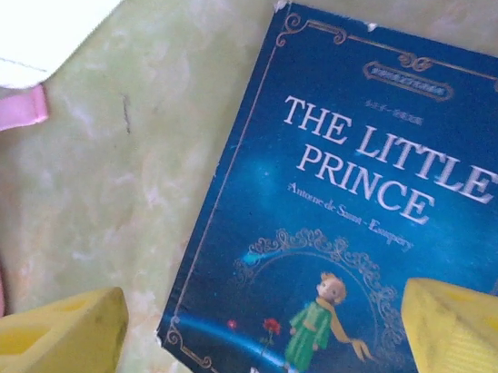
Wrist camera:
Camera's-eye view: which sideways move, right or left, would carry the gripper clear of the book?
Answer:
left
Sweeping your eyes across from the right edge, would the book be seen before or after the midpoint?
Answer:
before
